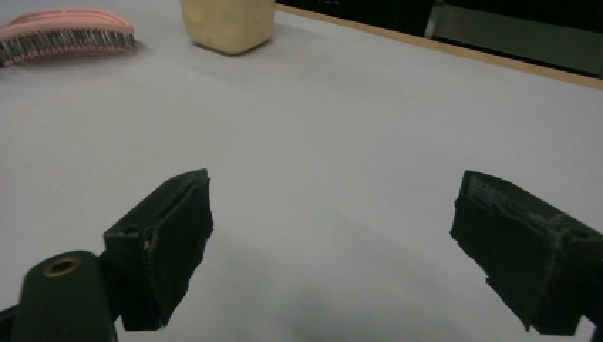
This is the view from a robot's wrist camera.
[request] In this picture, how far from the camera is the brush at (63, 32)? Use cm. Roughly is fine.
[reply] It's roughly 30 cm from the lens.
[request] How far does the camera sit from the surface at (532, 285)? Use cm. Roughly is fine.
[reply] Maybe 7 cm.
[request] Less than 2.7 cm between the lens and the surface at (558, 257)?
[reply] no
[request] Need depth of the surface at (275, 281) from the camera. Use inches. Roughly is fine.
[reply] I'd say 6 in.
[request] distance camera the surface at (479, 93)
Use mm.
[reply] Close to 306 mm.
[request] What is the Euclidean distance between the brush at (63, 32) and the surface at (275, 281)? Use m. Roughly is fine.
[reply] 0.32 m or so.
